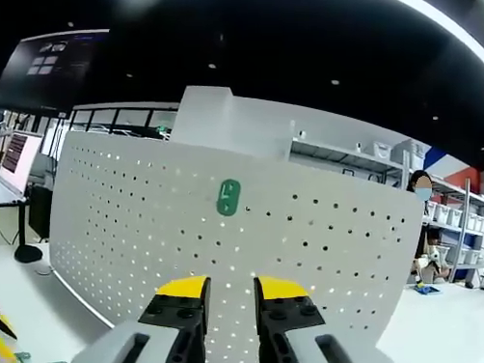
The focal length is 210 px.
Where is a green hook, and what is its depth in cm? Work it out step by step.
Location: (228, 197)
Opposite edges: (224, 215), (232, 180)
Apparent span = sqrt((232 - 224)^2 + (215 - 180)^2) = 36 px
Actual span ≈ 4.5 cm
Distance from the camera = focal length * actual span / apparent span = 210 * 4.5 / 36 = 26.2 cm
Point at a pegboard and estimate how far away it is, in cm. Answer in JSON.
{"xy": [313, 253], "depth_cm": 21.6}
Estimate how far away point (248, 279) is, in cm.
23.2
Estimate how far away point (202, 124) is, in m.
2.857
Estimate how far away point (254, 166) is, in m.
0.247
